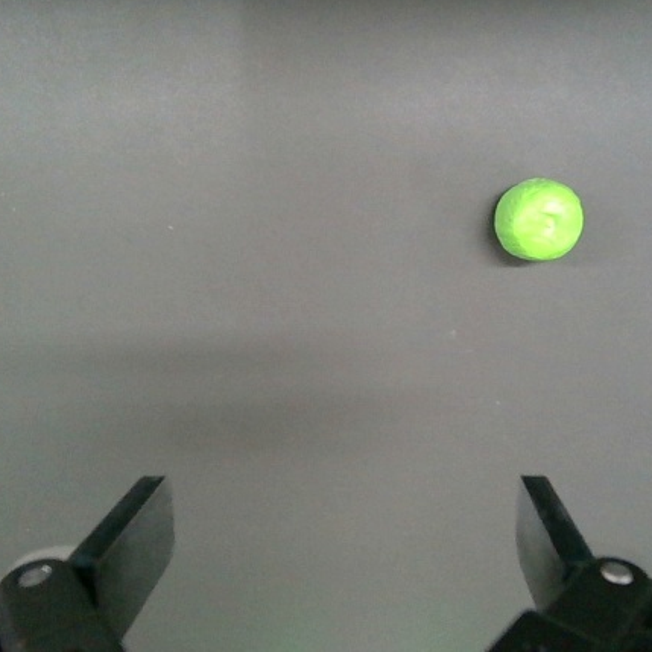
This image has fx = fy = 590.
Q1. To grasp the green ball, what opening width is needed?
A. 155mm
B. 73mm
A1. B

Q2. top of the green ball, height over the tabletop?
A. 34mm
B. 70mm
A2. B

